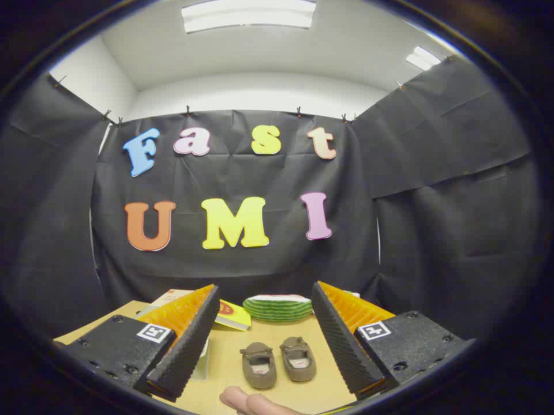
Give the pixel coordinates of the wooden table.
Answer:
(228, 368)

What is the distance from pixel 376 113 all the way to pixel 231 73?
1438 mm

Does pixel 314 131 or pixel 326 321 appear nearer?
pixel 326 321

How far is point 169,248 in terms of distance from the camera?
0.86 meters

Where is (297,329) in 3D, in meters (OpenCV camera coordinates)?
(0.094, 0.556, 0.581)

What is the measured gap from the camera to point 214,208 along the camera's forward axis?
972 mm

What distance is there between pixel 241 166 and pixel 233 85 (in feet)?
3.40

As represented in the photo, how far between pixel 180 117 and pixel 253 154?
0.68 m

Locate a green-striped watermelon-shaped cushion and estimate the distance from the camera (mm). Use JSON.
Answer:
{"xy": [277, 307], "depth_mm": 621}

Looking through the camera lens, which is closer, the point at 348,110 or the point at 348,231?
the point at 348,231

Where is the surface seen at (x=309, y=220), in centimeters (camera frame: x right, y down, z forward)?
(18.5, 8.4, 104.1)

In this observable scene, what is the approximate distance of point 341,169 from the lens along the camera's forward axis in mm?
1139

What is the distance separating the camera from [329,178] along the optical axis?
1111 mm

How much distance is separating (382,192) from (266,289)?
0.95m

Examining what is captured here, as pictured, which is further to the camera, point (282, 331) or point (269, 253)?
point (269, 253)

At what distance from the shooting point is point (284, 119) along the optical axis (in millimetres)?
1198

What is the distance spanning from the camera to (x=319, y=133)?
1.19 meters

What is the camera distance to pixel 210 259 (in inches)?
35.24

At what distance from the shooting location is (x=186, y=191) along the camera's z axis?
0.96 m
